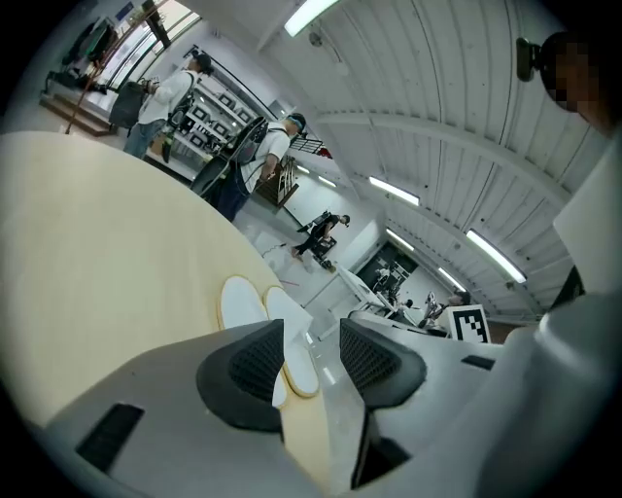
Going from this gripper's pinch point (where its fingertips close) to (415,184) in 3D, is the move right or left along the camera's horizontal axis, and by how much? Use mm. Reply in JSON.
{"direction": "right", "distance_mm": 2120}

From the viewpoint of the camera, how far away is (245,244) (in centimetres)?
52.1

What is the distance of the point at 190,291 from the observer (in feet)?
0.725

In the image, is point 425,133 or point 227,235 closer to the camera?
point 227,235

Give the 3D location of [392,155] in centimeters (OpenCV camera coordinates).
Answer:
(155.3, -180.0, 238.1)

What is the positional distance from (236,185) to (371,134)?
2.661 meters

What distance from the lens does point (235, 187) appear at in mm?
1182

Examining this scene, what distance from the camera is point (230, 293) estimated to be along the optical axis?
0.297 metres

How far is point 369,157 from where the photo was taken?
9.790 feet

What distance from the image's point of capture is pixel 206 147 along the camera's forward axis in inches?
78.20

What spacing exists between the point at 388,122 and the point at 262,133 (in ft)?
5.890

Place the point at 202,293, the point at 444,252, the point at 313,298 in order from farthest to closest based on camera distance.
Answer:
1. the point at 444,252
2. the point at 313,298
3. the point at 202,293

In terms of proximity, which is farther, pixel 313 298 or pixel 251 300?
pixel 313 298

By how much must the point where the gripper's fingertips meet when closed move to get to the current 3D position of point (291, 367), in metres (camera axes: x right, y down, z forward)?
(-0.051, 0.188, 0.136)

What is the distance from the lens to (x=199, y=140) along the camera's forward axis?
179.8 centimetres

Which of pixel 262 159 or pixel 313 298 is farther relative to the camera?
pixel 313 298

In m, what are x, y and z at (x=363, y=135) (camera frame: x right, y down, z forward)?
(1.045, -2.269, 2.468)

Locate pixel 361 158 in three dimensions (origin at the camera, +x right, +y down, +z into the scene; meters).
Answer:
(1.238, -2.279, 3.307)

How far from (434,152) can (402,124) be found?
645 mm

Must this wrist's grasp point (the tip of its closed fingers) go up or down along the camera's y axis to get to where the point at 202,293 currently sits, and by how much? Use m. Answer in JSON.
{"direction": "down", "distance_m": 0.036}

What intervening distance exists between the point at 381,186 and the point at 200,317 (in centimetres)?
342.0

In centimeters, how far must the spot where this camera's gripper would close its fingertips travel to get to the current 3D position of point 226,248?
40.6

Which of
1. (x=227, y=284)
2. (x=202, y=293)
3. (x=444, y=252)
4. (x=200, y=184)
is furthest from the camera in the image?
(x=444, y=252)

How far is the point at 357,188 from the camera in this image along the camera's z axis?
461.6cm

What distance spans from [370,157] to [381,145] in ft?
1.977

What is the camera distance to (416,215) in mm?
3396

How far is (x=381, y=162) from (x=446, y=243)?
8.794ft
